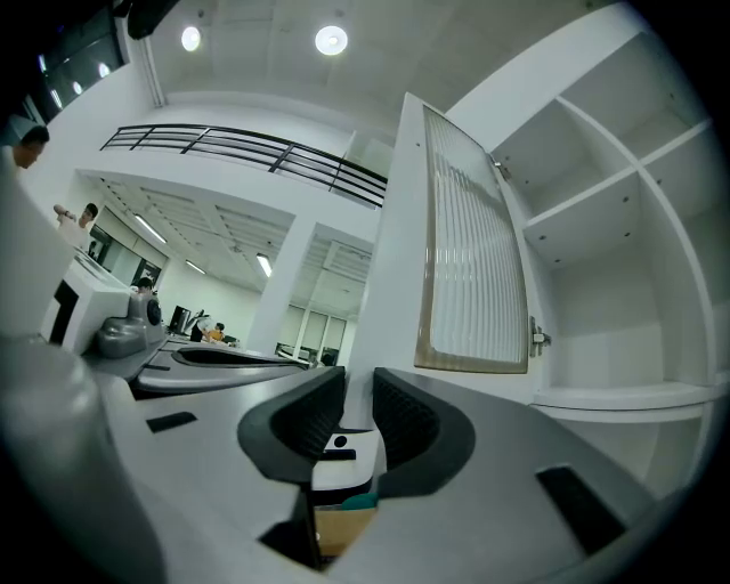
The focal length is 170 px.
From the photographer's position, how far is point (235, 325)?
4475 millimetres

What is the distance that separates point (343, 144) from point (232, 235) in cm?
256.2

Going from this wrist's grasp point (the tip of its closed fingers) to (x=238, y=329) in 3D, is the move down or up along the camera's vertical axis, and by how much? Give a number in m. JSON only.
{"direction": "down", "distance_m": 1.178}

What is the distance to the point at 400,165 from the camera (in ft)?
0.544

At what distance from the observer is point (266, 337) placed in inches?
48.95

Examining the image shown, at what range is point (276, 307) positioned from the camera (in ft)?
4.352

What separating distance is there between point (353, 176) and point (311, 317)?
14.510ft

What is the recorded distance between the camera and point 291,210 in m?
1.539

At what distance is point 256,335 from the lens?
120.7 centimetres

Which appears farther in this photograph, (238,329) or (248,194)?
(238,329)

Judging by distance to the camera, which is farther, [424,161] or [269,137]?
[269,137]

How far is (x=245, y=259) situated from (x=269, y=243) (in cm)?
121.2

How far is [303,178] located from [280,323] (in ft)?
5.832

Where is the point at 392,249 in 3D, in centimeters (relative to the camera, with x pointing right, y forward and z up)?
(2.5, 13.9, 3.2)

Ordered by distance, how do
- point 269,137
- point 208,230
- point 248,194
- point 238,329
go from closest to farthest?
point 248,194 < point 269,137 < point 208,230 < point 238,329

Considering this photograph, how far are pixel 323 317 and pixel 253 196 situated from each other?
14.852ft

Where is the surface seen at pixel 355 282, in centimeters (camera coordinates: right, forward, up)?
(-11.9, 305.2, 10.4)

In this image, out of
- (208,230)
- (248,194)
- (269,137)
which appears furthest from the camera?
(208,230)

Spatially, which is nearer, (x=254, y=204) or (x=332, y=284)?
(x=254, y=204)

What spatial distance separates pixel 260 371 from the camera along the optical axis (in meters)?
0.090

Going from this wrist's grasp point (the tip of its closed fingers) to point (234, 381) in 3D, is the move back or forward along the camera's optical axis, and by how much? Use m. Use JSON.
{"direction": "back", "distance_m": 0.035}

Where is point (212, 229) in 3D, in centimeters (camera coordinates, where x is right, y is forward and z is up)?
(-248.0, 226.9, 97.0)

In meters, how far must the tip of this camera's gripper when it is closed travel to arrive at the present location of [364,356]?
0.014

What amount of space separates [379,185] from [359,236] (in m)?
1.114

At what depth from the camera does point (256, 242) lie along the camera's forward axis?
2.613m

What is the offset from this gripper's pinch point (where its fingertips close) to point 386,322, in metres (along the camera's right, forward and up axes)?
(0.025, 0.020, 0.028)

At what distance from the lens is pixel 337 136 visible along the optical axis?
2.588m
